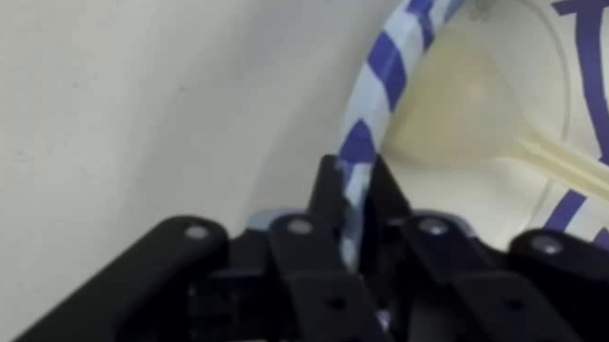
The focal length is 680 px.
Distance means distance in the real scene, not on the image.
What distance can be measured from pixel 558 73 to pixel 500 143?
30 mm

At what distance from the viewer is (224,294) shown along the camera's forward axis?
11.4 centimetres

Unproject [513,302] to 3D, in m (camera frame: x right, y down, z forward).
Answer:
(0.029, 0.019, 0.103)

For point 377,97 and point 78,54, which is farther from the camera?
point 78,54

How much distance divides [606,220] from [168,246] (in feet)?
0.563

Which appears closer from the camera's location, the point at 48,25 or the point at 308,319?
the point at 308,319

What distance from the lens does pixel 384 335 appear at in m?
0.093

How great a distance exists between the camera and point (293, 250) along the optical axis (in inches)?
4.77

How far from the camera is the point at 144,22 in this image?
0.172 metres

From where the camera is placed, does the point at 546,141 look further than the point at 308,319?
Yes

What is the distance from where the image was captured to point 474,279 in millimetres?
108

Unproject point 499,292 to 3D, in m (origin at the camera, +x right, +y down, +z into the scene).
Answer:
(0.028, 0.018, 0.105)

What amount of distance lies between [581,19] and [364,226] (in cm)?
11.8

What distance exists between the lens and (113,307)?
100 millimetres

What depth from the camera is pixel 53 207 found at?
0.182m

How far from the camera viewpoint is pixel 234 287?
11.5cm

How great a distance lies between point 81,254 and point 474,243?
116mm
